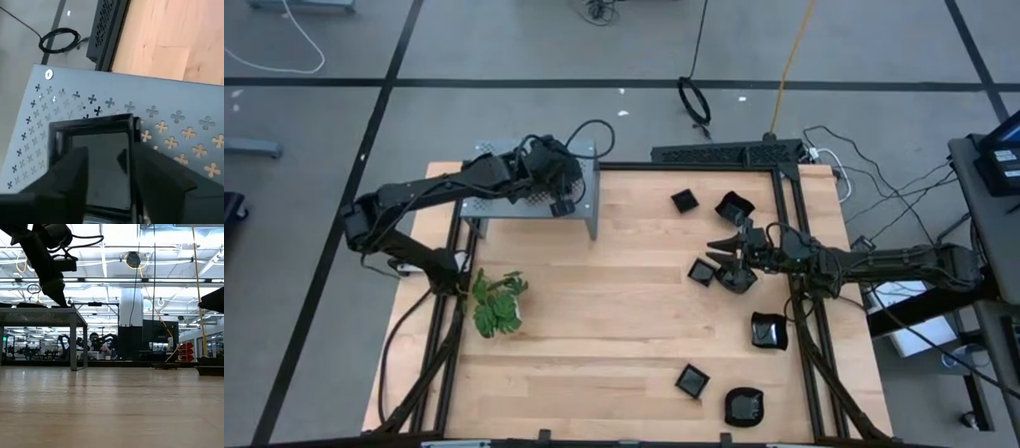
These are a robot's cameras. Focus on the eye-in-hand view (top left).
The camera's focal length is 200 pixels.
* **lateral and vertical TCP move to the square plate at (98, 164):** Left by 5 mm and down by 19 mm.
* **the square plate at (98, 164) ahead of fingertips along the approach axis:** 13 mm.
